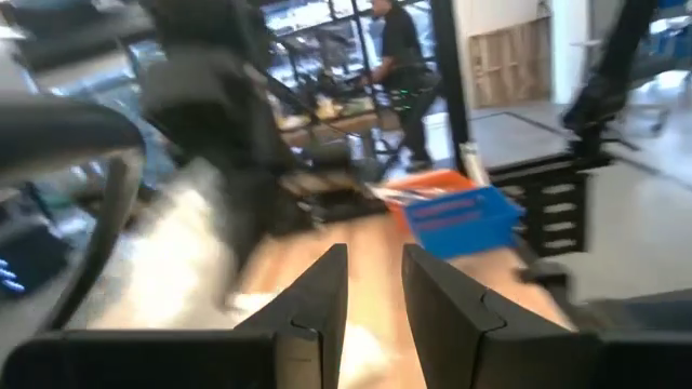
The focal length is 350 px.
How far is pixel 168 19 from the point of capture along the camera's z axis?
0.718ft

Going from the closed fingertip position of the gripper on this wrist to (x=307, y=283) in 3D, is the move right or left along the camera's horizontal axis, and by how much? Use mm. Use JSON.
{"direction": "left", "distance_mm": 19}

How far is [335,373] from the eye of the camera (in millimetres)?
76

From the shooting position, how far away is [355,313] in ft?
1.533

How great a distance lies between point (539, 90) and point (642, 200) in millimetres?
2494

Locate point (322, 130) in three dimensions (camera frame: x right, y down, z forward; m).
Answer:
(-0.150, -0.398, 2.062)

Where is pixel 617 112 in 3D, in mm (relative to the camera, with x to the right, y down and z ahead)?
(475, -150, 611)

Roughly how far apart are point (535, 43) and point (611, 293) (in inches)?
138.39

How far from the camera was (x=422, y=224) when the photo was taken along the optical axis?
1.977 feet

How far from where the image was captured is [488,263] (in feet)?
1.664

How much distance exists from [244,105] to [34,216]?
12.279 ft

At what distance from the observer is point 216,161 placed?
216 millimetres

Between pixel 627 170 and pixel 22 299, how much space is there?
472.6 centimetres

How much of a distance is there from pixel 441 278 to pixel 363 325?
391 millimetres

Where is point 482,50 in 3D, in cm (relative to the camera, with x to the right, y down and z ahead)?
(162.7, -178.8, 421.5)

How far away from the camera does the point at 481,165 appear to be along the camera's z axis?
2.161 ft

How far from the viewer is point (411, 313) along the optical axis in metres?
0.093

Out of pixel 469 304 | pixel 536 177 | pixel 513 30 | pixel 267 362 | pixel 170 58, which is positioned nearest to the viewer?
pixel 267 362

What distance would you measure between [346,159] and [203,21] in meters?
0.125

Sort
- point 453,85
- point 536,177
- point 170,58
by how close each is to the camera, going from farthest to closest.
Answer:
point 536,177 > point 453,85 > point 170,58

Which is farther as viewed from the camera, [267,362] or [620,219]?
[620,219]

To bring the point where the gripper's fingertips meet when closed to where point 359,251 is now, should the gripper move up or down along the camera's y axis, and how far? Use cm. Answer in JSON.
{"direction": "down", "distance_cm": 7.5}

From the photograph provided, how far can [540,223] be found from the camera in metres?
0.711

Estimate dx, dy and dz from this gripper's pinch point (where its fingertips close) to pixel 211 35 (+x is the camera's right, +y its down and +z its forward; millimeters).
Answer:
(-99, -125, 116)

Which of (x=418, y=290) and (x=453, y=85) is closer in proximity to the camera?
(x=418, y=290)

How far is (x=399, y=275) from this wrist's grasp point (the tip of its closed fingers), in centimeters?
43.5
